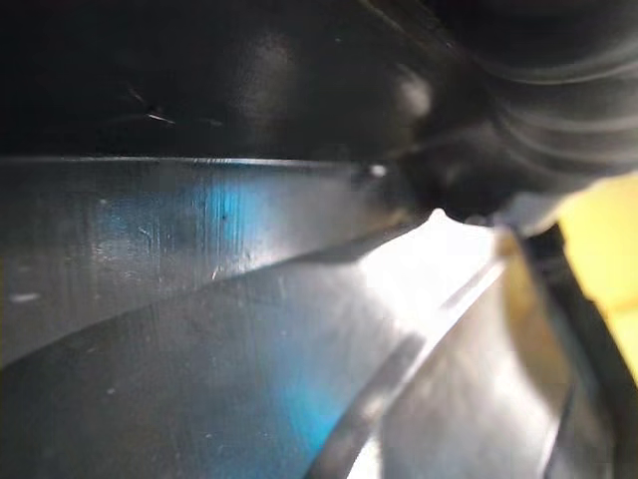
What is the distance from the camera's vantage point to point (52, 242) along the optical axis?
6.6cm

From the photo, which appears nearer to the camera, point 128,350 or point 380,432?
point 128,350

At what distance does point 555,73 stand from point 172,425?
0.101 meters

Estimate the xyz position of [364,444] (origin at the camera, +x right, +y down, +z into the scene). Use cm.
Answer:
(1.1, 5.8, 9.0)

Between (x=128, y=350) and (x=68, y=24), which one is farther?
(x=128, y=350)

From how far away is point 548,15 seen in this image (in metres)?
0.060

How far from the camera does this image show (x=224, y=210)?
0.092m

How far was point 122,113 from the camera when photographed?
2.52 inches

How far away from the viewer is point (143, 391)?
68mm

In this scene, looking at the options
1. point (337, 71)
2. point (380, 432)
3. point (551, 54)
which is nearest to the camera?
point (551, 54)

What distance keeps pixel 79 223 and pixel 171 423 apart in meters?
0.051

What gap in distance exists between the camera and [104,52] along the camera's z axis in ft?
0.167

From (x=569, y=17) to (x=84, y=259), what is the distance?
11.4cm

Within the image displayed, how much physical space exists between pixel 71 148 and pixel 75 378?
0.161 feet

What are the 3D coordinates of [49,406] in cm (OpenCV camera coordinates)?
(-5.3, 3.0, 5.7)

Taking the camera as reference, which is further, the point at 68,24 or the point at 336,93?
the point at 336,93

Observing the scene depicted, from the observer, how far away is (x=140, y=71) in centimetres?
5.6

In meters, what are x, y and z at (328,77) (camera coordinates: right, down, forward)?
(0.000, -0.037, 0.066)

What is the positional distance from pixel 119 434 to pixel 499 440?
135 mm

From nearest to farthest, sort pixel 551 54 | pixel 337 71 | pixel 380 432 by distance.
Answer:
pixel 551 54, pixel 337 71, pixel 380 432

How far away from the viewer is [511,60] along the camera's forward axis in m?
0.048

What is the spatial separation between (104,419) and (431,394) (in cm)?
10.3

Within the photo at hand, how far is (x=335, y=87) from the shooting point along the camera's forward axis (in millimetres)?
70
